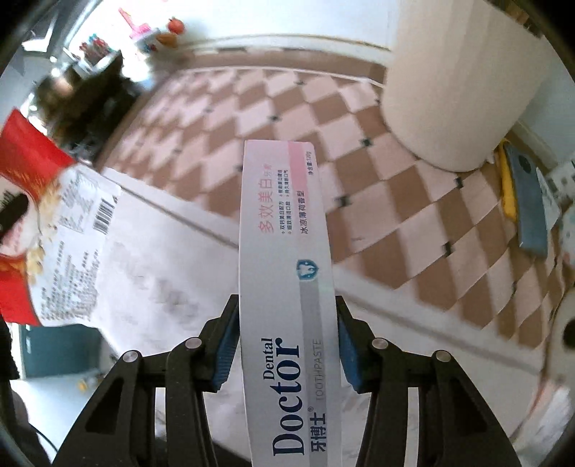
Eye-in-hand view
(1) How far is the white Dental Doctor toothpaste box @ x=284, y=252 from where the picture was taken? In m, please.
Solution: 0.116 m
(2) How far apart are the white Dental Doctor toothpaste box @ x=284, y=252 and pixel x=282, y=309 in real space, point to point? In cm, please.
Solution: 3.0 cm
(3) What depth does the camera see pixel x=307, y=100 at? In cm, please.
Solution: 27.5 cm
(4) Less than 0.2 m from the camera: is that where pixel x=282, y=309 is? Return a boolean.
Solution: true
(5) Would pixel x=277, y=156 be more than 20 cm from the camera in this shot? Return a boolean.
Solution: false
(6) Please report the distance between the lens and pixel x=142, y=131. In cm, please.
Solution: 32.1 cm
